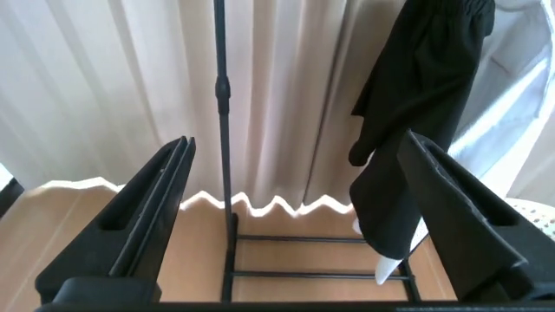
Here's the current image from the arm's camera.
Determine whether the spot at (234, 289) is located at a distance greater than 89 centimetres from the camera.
Yep
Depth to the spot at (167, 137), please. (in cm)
Depth: 113 centimetres.
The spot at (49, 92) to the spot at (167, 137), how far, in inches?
Best guess: 17 inches.
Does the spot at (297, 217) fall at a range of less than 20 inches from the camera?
Nope
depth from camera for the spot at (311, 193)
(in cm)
The camera is 129 centimetres from the spot at (311, 193).
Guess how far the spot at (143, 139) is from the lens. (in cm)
Around 114 centimetres.
